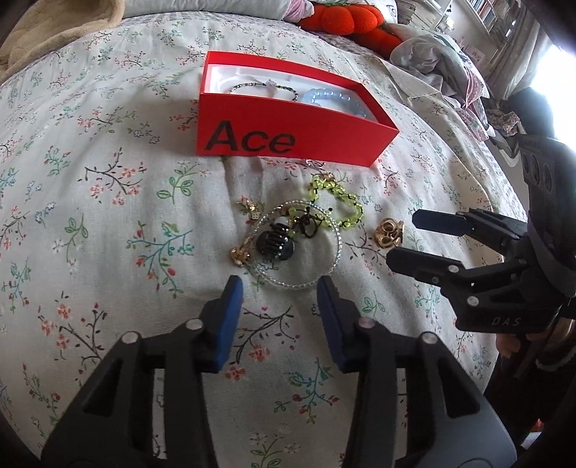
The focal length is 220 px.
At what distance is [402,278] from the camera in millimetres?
155

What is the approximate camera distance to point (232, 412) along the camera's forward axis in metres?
0.087

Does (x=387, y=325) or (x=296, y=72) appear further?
(x=296, y=72)

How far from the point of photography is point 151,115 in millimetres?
170

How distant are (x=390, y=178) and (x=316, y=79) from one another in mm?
139

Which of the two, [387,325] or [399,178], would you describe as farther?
[399,178]

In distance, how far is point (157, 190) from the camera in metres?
0.140

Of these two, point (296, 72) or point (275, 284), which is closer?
point (275, 284)

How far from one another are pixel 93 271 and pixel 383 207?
0.793ft

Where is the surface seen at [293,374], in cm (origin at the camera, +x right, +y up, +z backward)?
(0.9, -8.6, -10.8)

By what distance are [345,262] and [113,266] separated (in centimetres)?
15.5

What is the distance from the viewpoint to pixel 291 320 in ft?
0.423

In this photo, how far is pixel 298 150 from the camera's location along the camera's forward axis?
184 mm

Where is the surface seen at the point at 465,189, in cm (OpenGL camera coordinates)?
(31.4, 6.3, -27.0)

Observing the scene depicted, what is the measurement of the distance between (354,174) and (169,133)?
0.178 m

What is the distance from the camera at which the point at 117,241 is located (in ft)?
0.382

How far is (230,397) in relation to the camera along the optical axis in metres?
0.092
